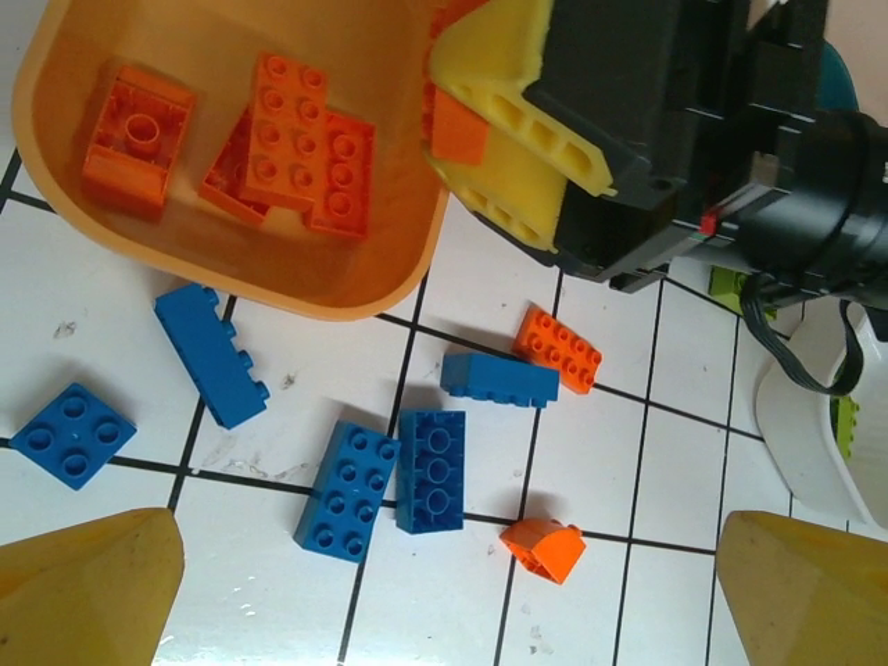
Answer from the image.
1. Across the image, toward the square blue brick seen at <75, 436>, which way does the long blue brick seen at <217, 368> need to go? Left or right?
left
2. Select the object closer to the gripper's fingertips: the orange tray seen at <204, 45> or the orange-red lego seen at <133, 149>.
orange-red lego
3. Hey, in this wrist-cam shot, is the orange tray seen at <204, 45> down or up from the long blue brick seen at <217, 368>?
up
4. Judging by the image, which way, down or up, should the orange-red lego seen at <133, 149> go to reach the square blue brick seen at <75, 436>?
down
